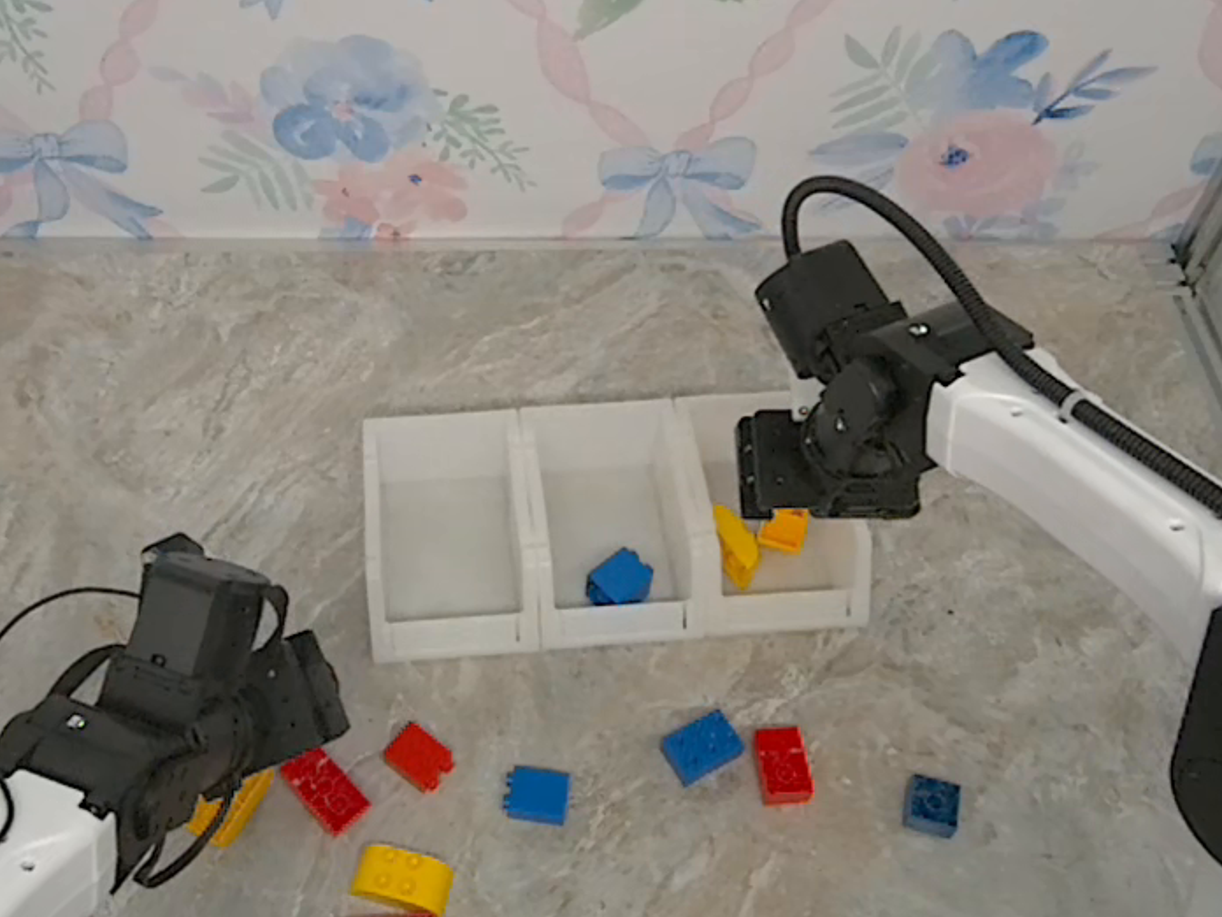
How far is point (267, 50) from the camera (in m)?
1.103
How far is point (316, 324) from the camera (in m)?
1.180
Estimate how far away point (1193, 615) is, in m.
0.530
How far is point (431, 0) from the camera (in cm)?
106.7
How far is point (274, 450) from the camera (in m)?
1.088
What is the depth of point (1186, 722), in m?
0.533
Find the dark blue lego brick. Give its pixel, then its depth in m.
(933, 807), 0.879 m
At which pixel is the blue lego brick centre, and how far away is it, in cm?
(531, 794), 90.8 cm
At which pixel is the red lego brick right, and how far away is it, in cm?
(785, 780), 89.7 cm
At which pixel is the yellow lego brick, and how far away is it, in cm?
(424, 880), 85.5 cm
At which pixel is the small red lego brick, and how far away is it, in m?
(420, 756), 0.918 m
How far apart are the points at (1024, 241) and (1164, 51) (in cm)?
21.5
